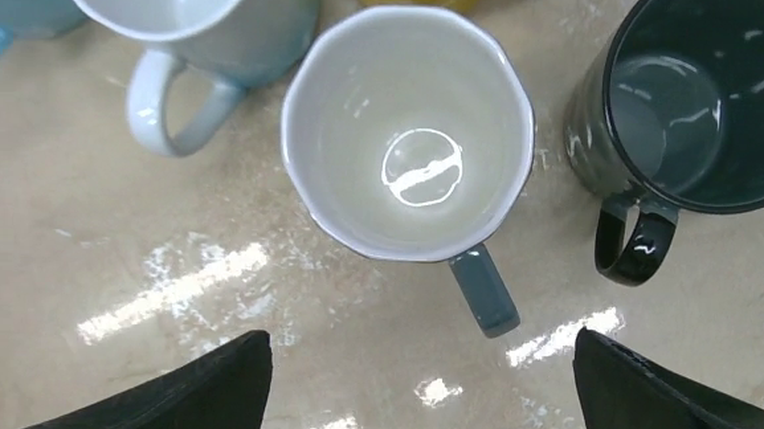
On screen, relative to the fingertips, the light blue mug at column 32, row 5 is higher.
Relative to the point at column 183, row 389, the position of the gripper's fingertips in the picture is higher.
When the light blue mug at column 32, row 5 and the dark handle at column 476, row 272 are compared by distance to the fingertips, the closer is the dark handle.
